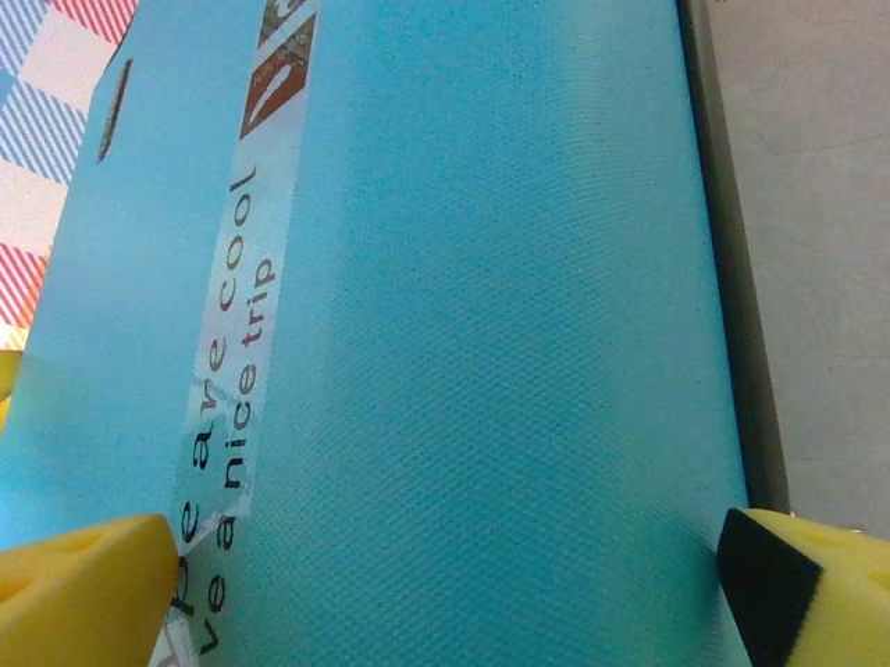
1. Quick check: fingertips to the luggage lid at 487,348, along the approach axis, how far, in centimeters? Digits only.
0.9
